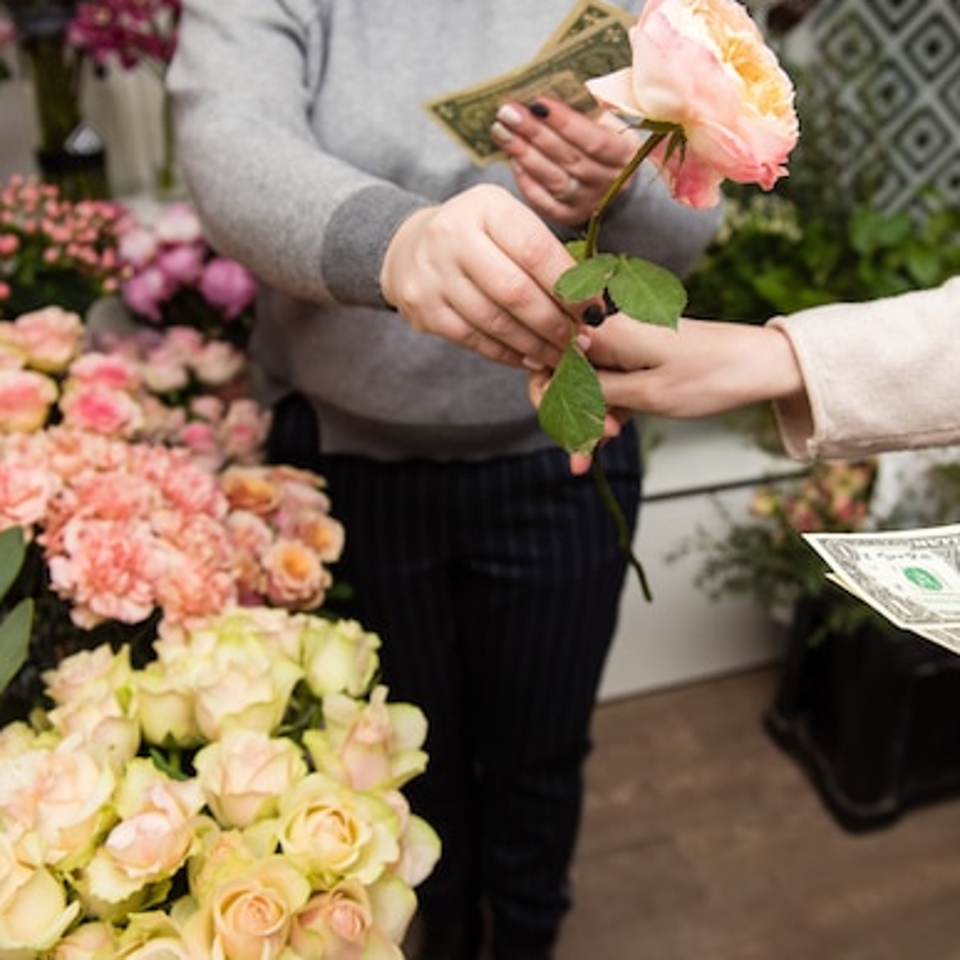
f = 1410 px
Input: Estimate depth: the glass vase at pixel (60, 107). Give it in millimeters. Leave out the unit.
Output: 1519
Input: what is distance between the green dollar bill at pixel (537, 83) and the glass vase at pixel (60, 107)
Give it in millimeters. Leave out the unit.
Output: 815
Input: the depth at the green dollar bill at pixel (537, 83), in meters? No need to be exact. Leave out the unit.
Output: 0.90
